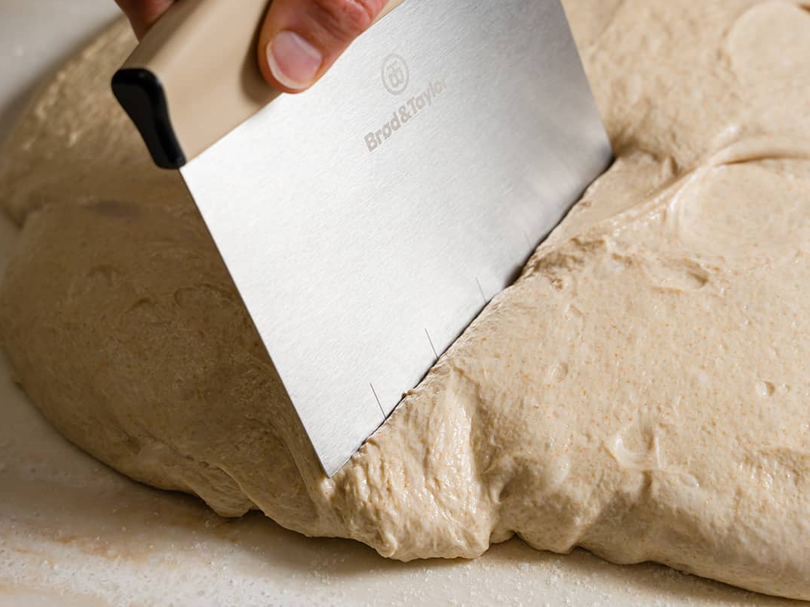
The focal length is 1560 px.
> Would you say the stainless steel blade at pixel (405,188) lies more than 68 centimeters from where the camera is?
no
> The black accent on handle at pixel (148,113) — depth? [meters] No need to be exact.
About 0.39 meters.
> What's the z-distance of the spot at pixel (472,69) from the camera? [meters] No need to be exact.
The depth is 0.50 meters.
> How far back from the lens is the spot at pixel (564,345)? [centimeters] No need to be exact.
Estimated at 48 centimeters.
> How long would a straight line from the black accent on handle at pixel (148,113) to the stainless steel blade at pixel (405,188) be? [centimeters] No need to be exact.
10 centimeters or so.
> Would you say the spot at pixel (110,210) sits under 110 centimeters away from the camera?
yes
